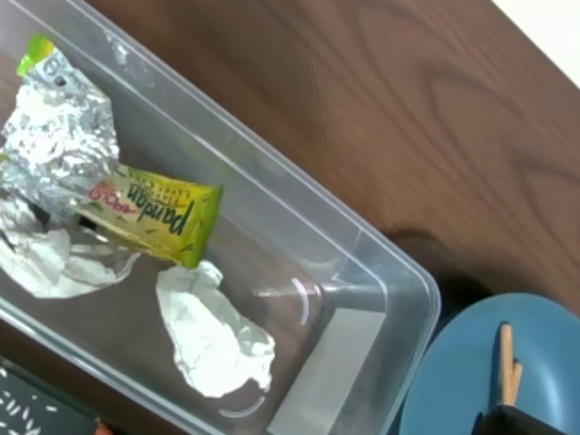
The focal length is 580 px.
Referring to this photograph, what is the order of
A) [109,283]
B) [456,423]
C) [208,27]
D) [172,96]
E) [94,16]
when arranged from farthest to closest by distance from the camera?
[456,423], [208,27], [109,283], [172,96], [94,16]

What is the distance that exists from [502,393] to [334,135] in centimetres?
22.2

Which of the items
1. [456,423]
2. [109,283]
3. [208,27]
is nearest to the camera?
[109,283]

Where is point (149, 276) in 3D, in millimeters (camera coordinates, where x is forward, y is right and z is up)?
(341, -86, -36)

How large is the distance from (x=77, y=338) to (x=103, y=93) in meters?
0.14

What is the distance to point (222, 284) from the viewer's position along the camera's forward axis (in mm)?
365

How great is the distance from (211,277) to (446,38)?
0.28 meters

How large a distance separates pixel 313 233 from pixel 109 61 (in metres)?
0.15

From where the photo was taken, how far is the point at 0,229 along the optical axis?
0.28 metres

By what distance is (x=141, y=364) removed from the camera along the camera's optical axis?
33.3 cm

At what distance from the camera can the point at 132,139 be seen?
325 mm

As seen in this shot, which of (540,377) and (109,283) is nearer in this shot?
(109,283)

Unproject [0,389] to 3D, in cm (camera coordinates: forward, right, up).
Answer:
(29.4, -15.9, -9.5)

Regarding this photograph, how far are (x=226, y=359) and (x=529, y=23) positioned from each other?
0.39 meters

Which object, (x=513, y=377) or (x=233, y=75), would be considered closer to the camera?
(x=233, y=75)

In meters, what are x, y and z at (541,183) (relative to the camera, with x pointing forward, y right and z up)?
(0.516, 0.205, 0.027)

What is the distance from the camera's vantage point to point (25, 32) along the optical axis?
0.921 ft

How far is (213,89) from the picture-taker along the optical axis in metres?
0.38

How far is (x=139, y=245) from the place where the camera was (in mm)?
302

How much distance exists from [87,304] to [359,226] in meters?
0.16

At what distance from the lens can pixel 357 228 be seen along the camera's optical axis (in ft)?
1.02

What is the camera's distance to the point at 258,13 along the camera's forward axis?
406 mm
